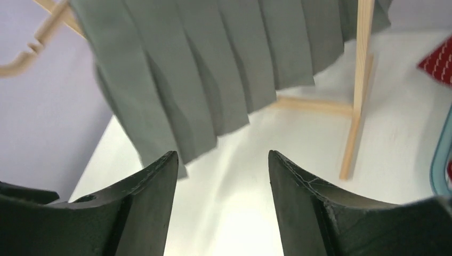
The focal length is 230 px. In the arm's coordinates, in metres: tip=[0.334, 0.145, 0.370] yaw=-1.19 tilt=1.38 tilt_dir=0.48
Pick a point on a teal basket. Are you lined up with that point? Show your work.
Teal basket: pixel (443, 153)
Where the gripper would land if it went straight down: (307, 214)
Error right in the picture ≈ 0.207 m
Error up in the picture ≈ 0.063 m
Picture right, in the arm's axes = (cos(yaw), sin(yaw)) = (cos(-1.19), sin(-1.19)) = (0.372, -0.928)
Picture up, in the arm's axes = (-sin(yaw), cos(yaw)) = (0.928, 0.372)
Move = error right * picture right + error up * picture up = 0.207 * (0.372, -0.928) + 0.063 * (0.928, 0.372) = (0.135, -0.169) m
New position = tip + move = (0.334, 0.145) + (0.135, -0.169) = (0.469, -0.024) m
Length of the move = sqrt(0.135^2 + (-0.169)^2) = 0.216 m
Lined up (within 0.02 m)? 0.216 >= 0.02, so no
